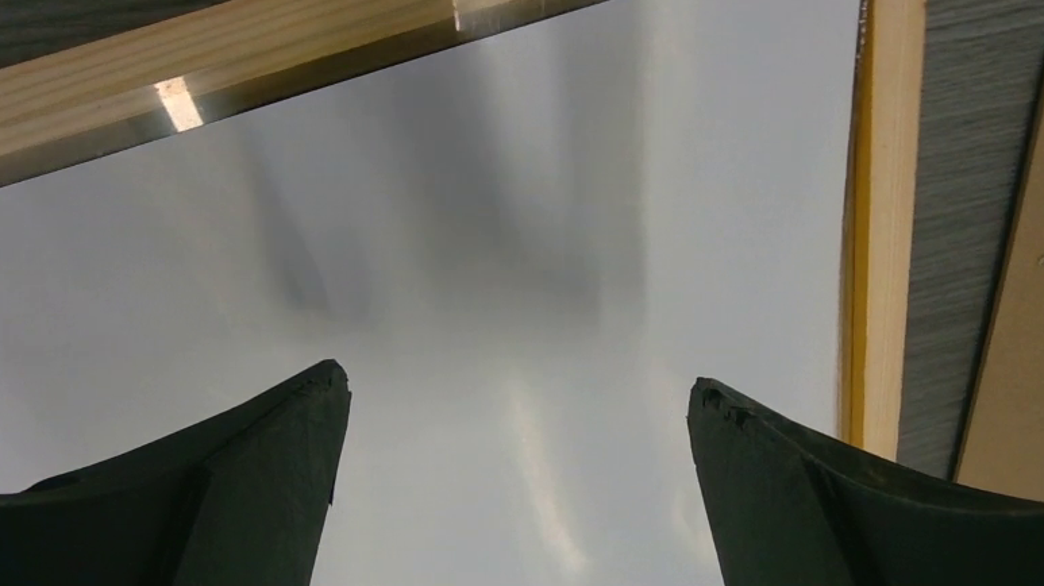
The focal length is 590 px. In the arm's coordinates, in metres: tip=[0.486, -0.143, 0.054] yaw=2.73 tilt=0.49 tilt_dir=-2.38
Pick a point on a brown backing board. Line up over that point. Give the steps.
Brown backing board: at (1035, 434)
Spot straight below the gripper: (498, 327)
Offset right in the picture ≈ 0.241 m
Offset up in the picture ≈ -0.076 m
Picture right, in the arm's axes = (cos(yaw), sin(yaw)) = (cos(2.73), sin(2.73)) = (-0.916, 0.400)
Picture up, in the arm's axes = (-sin(yaw), cos(yaw)) = (-0.400, -0.916)
Move = offset right × picture right + offset up × picture up = 0.241 × (-0.916, 0.400) + (-0.076) × (-0.400, -0.916) = (-0.190, 0.166) m
Target = tip + move = (0.486, -0.143) + (-0.190, 0.166) = (0.296, 0.023) m
Distance to move = √((-0.190)² + 0.166²) = 0.252 m
Already lined up (within 0.02 m)? 0.252 ≥ 0.02, so no
